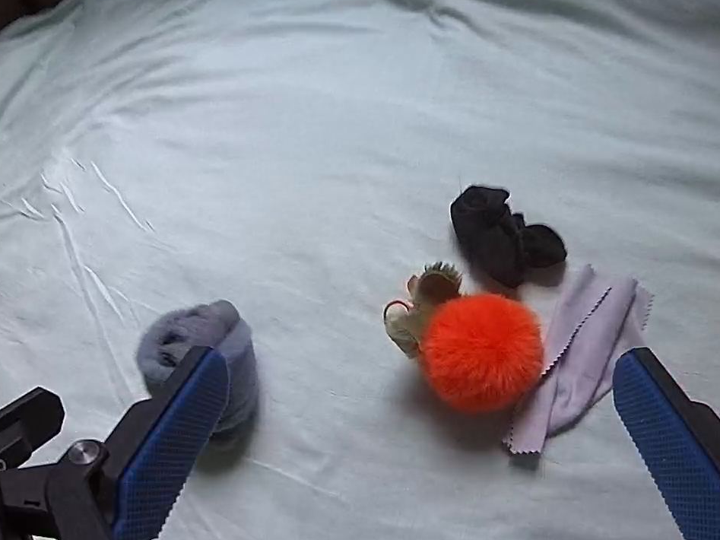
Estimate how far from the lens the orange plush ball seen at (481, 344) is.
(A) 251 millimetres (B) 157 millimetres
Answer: (A)
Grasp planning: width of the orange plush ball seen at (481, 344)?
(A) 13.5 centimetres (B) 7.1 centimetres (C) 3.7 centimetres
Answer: (B)
